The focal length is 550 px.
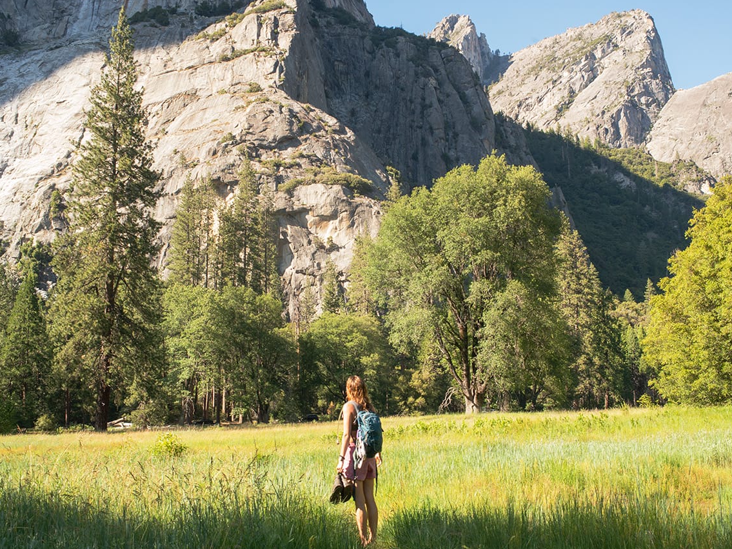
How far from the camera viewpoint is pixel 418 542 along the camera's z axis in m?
5.48

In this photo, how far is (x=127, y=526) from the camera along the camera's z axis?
534 cm

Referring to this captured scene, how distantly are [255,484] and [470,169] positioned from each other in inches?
975

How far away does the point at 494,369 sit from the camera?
25.6 m

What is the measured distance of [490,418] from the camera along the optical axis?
20.7 meters

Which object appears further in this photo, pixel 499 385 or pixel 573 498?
pixel 499 385

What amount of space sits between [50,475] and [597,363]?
59.7 m

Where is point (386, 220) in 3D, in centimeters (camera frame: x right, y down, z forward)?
(108, -277, 2850)

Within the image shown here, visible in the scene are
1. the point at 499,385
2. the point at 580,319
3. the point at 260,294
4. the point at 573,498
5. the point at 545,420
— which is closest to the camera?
the point at 573,498

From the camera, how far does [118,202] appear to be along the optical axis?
29646mm

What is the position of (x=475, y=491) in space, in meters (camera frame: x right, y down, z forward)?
(1.50, 2.95, 7.51)

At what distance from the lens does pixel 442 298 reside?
28.4 metres

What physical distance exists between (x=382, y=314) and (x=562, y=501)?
70.8m

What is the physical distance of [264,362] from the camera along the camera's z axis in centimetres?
5128

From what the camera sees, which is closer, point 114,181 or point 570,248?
point 114,181

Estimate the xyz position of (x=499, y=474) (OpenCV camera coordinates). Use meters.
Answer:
(2.09, 3.12, 8.61)

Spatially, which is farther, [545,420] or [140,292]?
[140,292]

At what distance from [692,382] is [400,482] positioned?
24734 mm

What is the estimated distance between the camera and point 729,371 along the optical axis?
2356 centimetres

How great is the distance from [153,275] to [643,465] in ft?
91.1

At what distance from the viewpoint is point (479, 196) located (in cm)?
2734

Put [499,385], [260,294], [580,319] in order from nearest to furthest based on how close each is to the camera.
[499,385] → [580,319] → [260,294]

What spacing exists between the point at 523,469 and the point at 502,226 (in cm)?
1874
